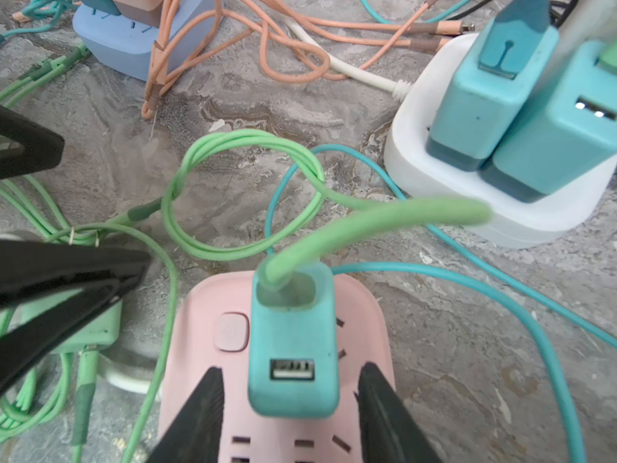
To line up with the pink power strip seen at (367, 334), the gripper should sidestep right.
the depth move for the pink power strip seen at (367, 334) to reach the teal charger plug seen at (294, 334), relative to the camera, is closer
